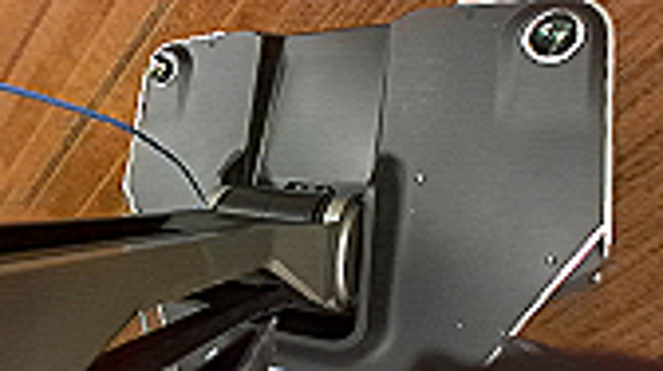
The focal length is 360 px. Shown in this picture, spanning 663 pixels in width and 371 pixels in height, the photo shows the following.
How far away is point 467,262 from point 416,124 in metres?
0.165

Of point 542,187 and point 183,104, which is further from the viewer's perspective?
point 183,104

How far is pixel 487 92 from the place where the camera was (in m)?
0.399

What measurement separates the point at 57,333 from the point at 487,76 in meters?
0.426

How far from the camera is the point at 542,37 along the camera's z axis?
375 mm

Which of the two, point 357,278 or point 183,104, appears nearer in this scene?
point 357,278

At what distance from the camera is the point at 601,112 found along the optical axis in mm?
358

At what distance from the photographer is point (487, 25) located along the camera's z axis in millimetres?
408

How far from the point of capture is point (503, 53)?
398 mm

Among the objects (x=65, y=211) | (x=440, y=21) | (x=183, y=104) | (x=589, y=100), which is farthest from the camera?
(x=65, y=211)

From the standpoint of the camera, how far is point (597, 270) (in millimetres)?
352

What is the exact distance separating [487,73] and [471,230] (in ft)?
0.586

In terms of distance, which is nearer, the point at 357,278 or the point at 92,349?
the point at 92,349

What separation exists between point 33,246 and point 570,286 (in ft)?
1.421

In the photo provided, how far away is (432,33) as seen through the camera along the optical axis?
0.430 m

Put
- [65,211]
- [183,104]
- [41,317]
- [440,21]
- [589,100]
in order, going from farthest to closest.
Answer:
[65,211] → [183,104] → [440,21] → [589,100] → [41,317]

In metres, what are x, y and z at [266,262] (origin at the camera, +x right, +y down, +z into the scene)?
(-0.048, 0.057, 0.265)

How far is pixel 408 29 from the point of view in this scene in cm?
44.0

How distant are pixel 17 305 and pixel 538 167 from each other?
0.417 metres

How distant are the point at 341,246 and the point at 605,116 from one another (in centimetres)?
29.3

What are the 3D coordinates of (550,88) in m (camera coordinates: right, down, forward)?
(0.232, -0.102, 0.377)

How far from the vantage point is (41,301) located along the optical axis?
0.137 metres

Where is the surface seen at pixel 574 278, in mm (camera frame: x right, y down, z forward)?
(241, 92, 352)
